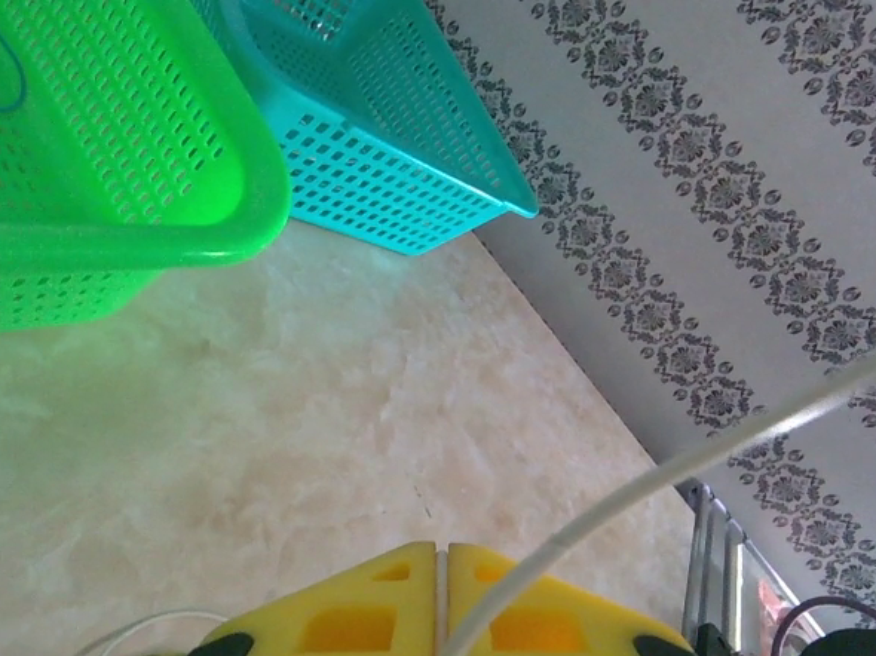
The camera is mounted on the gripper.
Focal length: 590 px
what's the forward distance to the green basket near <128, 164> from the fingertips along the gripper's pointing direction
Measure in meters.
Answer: 0.220 m
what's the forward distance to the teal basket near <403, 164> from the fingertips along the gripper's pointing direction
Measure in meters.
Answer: 0.307 m
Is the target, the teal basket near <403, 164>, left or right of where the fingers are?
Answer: left
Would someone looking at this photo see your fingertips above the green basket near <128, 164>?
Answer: no
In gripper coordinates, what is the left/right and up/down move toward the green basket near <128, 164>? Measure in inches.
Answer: left by 5.9 in and up by 1.4 in
